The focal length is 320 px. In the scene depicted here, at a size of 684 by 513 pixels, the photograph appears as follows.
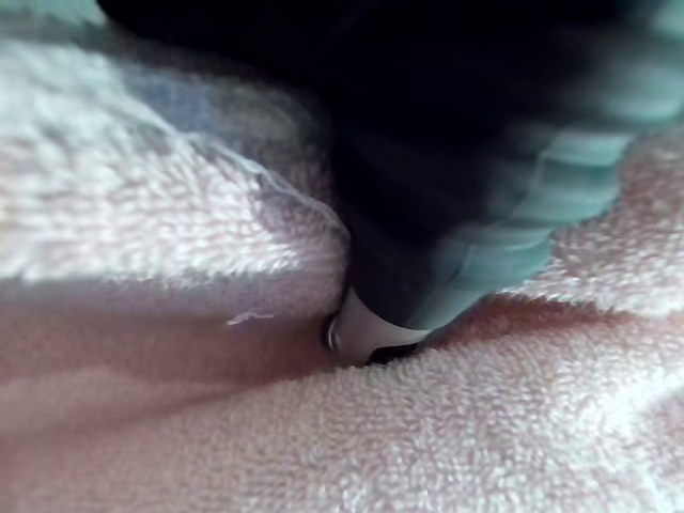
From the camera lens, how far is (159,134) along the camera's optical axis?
0.237 feet

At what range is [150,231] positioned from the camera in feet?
0.245

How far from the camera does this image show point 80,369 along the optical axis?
0.091m

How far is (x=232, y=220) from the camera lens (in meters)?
0.082

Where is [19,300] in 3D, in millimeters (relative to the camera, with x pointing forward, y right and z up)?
(75, -78, -8)

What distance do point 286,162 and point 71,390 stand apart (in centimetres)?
8.9

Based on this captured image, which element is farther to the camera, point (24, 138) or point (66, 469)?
point (66, 469)

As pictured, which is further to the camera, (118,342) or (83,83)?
(118,342)

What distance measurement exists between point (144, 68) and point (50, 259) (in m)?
0.046

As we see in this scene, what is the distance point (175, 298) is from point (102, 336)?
0.026m

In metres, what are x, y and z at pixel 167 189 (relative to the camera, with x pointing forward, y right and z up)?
(0.078, -0.044, 0.018)

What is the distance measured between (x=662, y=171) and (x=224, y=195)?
10.5 centimetres

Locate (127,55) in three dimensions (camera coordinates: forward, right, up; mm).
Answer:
(72, -50, 47)

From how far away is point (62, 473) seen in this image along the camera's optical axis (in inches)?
3.41

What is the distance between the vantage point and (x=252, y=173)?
3.13 inches

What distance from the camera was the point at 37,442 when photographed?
0.090 m

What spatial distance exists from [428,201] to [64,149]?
0.079 m

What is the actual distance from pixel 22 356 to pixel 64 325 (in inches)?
0.66

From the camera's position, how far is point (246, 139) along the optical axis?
77 mm

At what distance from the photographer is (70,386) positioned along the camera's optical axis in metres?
0.092

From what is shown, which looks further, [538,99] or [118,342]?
[118,342]
